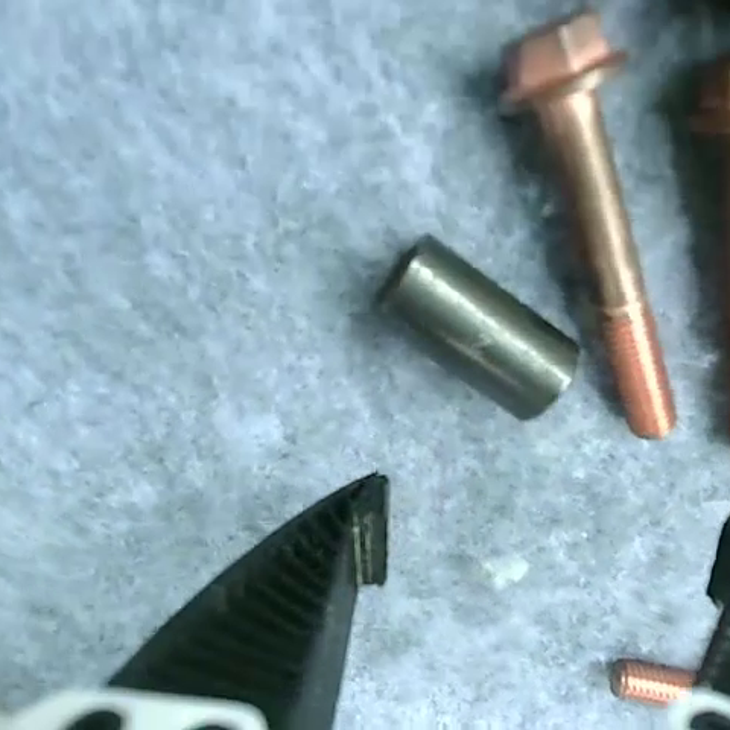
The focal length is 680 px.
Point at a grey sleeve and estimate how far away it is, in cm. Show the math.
Pixel: (478, 326)
Endpoints: (452, 364), (506, 291)
Apparent size = √((506 - 452)² + (364 - 291)²) = 91 px
True size ≈ 1.6 cm
Depth = focal length · true size / apparent size = 680 · 1.6 / 91 = 12.0 cm
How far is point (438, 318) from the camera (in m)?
0.11
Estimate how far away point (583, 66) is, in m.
0.10
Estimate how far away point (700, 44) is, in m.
0.11
